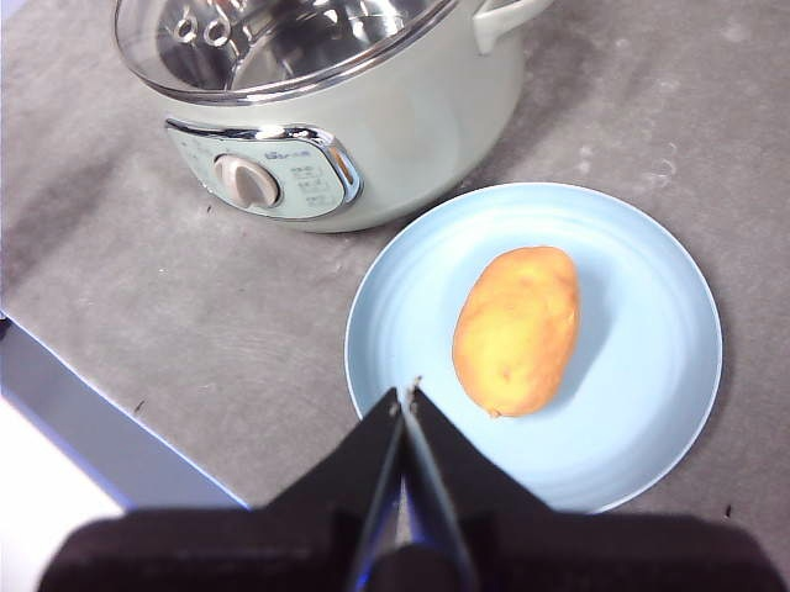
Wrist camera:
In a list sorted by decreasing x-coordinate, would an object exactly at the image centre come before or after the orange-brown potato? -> after
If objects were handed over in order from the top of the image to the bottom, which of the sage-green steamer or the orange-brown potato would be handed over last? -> the orange-brown potato
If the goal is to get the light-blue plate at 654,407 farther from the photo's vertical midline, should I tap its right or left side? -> left
